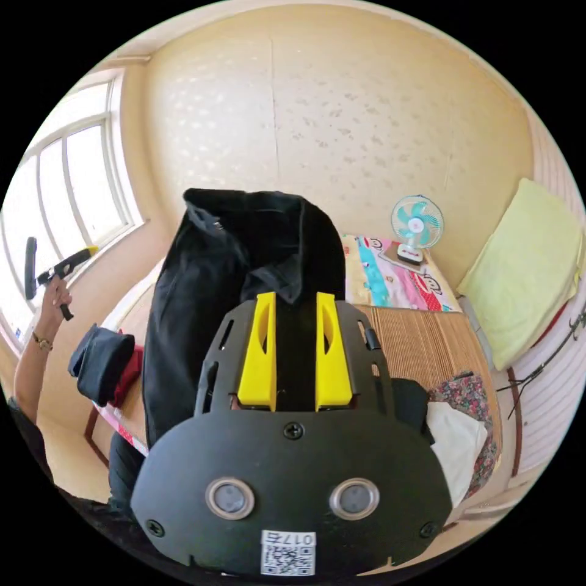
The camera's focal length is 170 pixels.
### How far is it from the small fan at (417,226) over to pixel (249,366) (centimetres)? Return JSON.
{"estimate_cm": 138.4}

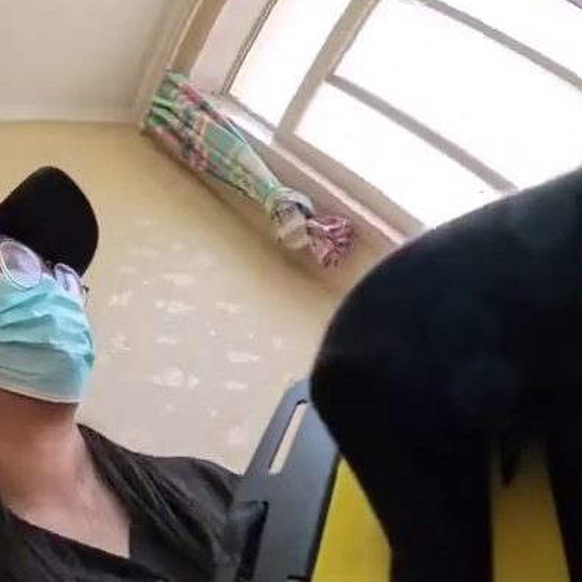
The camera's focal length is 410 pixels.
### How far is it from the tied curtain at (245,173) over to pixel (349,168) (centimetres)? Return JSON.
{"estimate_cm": 47.8}

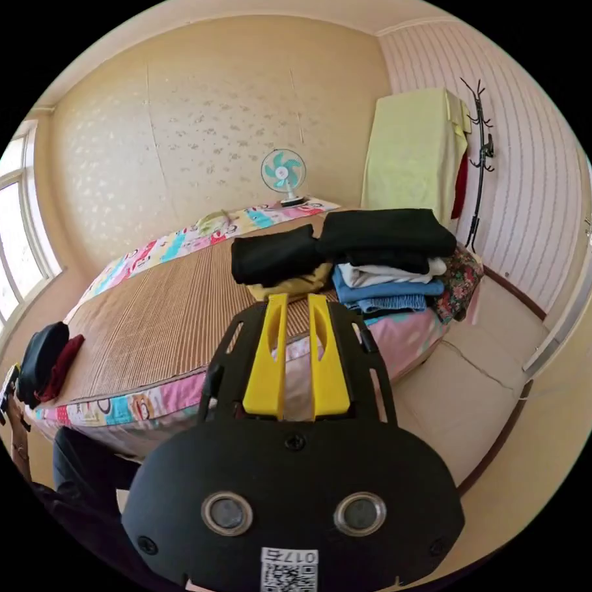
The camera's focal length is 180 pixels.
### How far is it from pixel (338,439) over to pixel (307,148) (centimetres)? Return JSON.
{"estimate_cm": 197.9}

